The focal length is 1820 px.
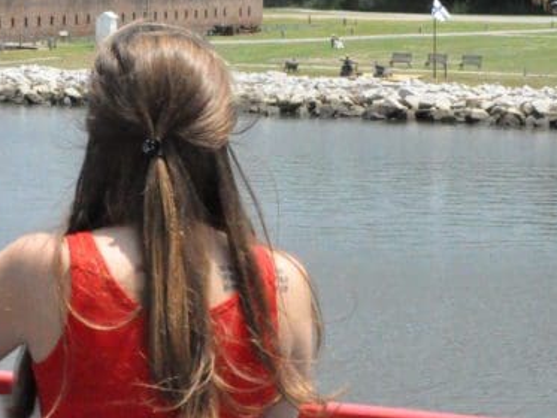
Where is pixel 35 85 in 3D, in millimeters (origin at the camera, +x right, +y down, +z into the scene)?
(-7321, -3710, 54876)

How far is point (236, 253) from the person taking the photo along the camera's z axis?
2300 mm

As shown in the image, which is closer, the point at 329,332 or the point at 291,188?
the point at 329,332

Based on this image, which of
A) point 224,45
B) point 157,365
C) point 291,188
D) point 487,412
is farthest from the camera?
point 224,45

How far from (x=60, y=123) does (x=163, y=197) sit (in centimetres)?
4505

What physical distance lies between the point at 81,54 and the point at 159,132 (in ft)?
217

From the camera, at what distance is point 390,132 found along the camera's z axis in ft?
146

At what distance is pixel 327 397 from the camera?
2.69 meters

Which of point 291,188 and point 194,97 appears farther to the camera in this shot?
point 291,188

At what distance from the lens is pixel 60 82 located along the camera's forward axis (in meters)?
55.0

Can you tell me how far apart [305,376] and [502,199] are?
94.4 feet

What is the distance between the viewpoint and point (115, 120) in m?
2.27

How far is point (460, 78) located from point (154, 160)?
5447 cm

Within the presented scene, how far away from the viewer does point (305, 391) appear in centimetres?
238

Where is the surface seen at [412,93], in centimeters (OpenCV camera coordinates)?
(367, -316, 4956)

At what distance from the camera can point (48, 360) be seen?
2293 millimetres

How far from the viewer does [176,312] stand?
222cm

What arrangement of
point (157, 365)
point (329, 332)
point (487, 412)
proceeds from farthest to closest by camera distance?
point (329, 332) → point (487, 412) → point (157, 365)

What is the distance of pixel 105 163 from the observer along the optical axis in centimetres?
231

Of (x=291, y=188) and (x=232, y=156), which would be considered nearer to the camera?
(x=232, y=156)

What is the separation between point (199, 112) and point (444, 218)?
2617cm

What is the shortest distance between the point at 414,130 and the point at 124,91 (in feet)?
141

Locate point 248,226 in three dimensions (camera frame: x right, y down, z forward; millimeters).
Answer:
(-38, 22, 2323)
